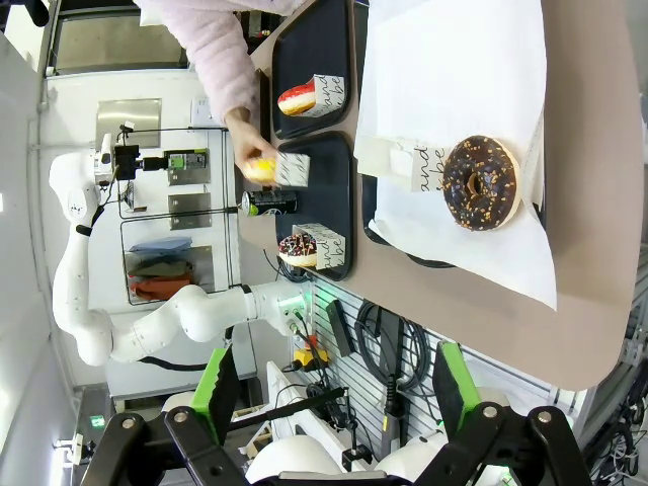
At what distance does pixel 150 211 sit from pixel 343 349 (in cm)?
393.0

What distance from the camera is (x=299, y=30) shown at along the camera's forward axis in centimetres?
69.1

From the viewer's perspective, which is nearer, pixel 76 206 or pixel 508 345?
pixel 508 345

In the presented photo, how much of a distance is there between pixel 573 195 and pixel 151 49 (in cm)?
499.0

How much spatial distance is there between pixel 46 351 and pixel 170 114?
3.30 meters

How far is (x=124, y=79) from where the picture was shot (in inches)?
145.22

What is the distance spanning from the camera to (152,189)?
4.10m

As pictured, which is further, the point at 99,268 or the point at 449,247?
the point at 99,268

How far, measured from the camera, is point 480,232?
0.35 meters

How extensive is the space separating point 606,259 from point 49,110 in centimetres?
507.0

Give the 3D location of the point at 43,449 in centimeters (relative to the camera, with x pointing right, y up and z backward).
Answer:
(-312.9, -220.8, -274.8)

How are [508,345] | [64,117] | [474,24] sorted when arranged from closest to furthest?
[474,24]
[508,345]
[64,117]

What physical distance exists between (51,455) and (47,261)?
2.38 meters

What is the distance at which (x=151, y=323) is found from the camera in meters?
0.94

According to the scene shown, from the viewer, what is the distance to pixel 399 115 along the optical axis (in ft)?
1.42

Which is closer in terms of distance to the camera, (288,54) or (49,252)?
(288,54)

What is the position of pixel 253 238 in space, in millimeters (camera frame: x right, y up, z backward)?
(-218, 36, -1110)

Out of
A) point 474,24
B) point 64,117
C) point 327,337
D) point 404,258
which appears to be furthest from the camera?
point 64,117

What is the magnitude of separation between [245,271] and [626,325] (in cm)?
459.1

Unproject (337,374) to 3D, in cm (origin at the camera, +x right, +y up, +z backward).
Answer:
(3.8, -36.5, -103.9)

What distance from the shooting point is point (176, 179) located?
4207mm

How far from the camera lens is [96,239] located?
12.817 feet

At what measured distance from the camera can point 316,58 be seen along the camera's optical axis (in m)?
0.64
